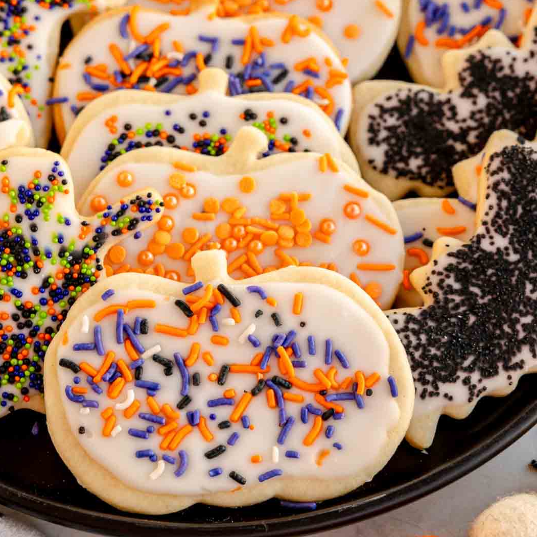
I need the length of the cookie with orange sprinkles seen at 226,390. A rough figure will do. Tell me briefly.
Somewhere around 8 centimeters.
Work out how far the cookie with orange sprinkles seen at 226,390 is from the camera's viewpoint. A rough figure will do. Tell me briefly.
About 33 centimeters.
